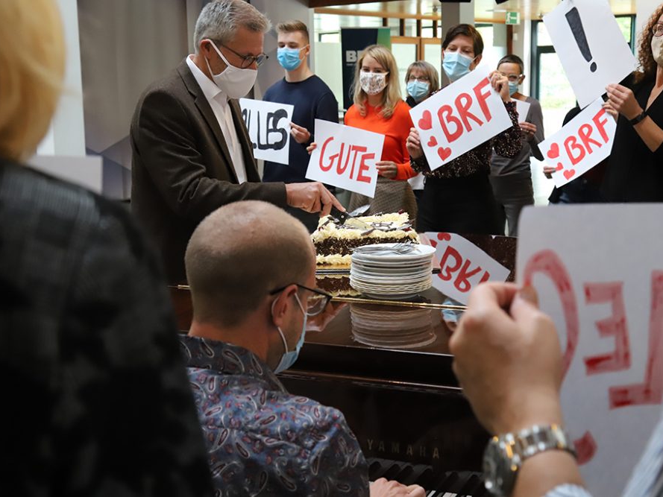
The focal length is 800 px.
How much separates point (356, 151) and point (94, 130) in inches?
118

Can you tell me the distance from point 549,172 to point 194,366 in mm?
2881

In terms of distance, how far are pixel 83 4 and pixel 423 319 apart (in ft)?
16.5

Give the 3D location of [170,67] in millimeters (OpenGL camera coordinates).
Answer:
(-1387, 1561, -6904)

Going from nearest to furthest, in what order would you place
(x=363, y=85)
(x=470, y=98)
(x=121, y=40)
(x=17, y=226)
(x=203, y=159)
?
(x=17, y=226), (x=203, y=159), (x=470, y=98), (x=363, y=85), (x=121, y=40)

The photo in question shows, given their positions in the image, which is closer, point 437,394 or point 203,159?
point 437,394

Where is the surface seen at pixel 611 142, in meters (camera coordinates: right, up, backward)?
(1.27, 0.48, -3.62)

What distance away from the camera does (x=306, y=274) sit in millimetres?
1690

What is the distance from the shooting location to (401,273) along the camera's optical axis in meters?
2.43

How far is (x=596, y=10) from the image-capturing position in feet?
11.9

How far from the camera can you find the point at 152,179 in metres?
3.10

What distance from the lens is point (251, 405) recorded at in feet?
4.58

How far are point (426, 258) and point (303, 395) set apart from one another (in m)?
0.66

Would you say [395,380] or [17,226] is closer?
[17,226]

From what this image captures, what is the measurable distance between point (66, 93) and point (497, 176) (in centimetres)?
512

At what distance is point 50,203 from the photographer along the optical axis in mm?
551

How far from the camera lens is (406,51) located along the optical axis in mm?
13223

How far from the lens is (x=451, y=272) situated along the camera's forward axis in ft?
8.92

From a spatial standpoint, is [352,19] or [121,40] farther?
[352,19]

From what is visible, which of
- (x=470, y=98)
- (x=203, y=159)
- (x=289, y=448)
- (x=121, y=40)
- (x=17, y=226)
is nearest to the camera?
(x=17, y=226)

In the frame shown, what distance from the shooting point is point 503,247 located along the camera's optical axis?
315 cm

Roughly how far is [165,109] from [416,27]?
11606mm

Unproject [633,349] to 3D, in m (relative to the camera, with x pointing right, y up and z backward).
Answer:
(0.36, -0.12, -0.95)
